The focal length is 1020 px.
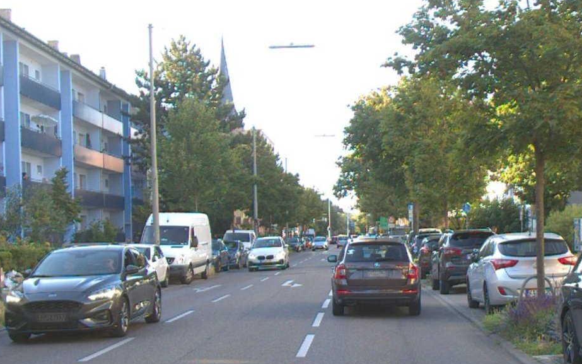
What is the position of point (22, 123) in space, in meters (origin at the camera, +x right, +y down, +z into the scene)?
(-15.68, -3.19, 61.80)

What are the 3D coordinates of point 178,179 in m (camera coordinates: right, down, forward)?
(-5.16, -0.10, 47.56)

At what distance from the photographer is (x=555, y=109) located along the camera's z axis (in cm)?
1515

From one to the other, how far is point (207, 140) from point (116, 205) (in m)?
35.1

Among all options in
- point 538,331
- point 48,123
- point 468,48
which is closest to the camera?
point 538,331

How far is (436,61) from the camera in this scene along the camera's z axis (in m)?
16.4

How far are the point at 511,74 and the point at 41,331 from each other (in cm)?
835

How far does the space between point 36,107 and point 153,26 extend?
90.8 feet

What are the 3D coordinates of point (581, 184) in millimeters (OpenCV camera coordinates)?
(17978, 101, 61959)

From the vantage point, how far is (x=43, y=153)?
62.2 m

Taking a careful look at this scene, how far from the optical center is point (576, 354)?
423 inches

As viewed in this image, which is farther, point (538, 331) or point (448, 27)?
point (448, 27)

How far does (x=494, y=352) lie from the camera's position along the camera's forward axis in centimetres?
1316

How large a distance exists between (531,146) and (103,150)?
65340 mm

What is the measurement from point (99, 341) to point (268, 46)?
2196cm

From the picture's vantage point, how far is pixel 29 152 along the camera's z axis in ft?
201

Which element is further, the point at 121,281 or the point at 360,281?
the point at 360,281

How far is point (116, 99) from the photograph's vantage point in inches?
3218

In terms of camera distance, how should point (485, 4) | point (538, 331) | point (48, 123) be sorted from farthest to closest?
point (48, 123), point (485, 4), point (538, 331)

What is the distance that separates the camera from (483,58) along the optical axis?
16984 mm

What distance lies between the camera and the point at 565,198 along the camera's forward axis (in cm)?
6393

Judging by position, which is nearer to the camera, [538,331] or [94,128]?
[538,331]

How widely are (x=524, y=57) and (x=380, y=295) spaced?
4888 millimetres
